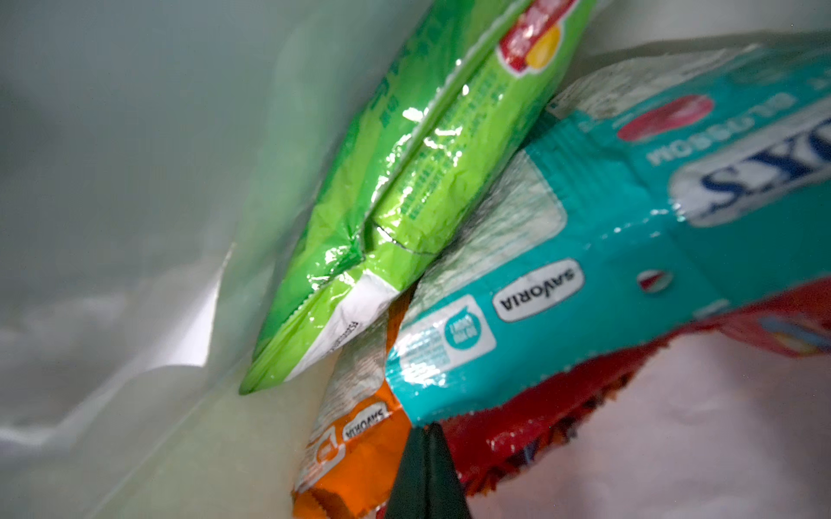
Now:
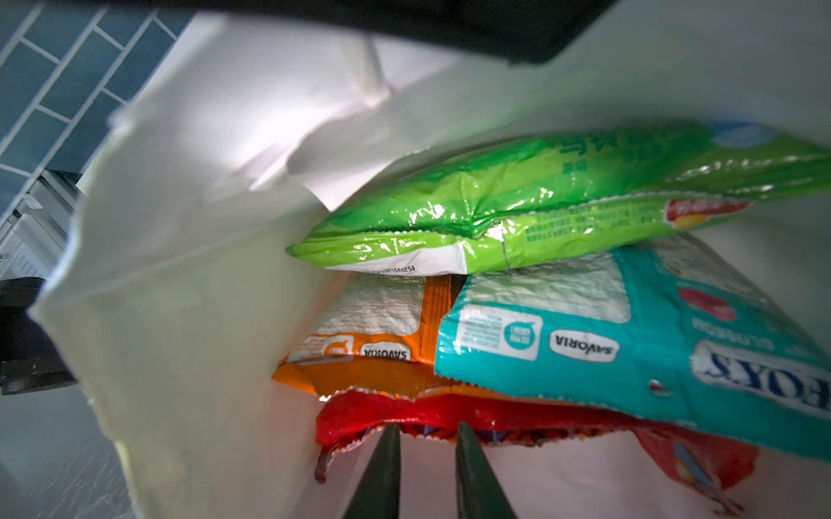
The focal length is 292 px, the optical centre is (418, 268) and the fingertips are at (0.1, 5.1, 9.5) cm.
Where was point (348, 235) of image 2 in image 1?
[270, 341]
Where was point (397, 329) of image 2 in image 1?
[369, 389]
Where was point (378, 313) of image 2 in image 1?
[350, 385]
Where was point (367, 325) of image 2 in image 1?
[345, 404]
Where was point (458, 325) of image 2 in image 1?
[400, 364]
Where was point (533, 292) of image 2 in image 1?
[455, 270]
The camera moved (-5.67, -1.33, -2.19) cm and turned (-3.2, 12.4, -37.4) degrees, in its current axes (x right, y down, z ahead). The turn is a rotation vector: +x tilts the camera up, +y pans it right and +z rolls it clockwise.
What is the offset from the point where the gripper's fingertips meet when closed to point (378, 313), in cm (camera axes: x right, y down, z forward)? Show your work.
In image 1: (350, 385)
Lens distortion: small
With the camera's turn undone = (350, 385) rotated by (3.2, -12.4, 37.4) degrees = (226, 287)
Disparity in x = 226 - 378 = -152 px
Pixels from centre = 226 - 418 = -192 px
Depth = (focal length * move right - pixels from centre * move ahead) / disparity = (292 * (-5.67) - (-192) * (-2.19)) / (-152) = (-1655.64 - 420.48) / (-152) = -2076.12 / (-152) = 13.7 cm
Right of the camera: about -1.9 cm
Down from the camera: about 1.9 cm
From the fingertips = (right, down, depth) - fingertips = (-1.9, 1.9, 13.7) - (0.1, 5.1, 9.5) = (-2.0, -3.2, 4.2) cm
Between the fingers? no
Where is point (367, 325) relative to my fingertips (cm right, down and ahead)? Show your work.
In image 1: (345, 404)
Lens distortion: small
With the camera's turn undone = (345, 404) rotated by (3.2, -12.4, 37.4) degrees = (208, 300)
Disparity in x = 208 - 367 = -159 px
Pixels from centre = 208 - 418 = -210 px
Depth = (focal length * move right - pixels from centre * move ahead) / disparity = (292 * (-5.67) - (-210) * (-2.19)) / (-159) = (-1655.64 - 459.9) / (-159) = -2115.54 / (-159) = 13.3 cm
Right of the camera: about -2.3 cm
Down from the camera: about 2.4 cm
From the fingertips = (right, down, depth) - fingertips = (-2.3, 2.4, 13.3) - (0.1, 5.1, 9.5) = (-2.4, -2.7, 3.8) cm
Between the fingers? no
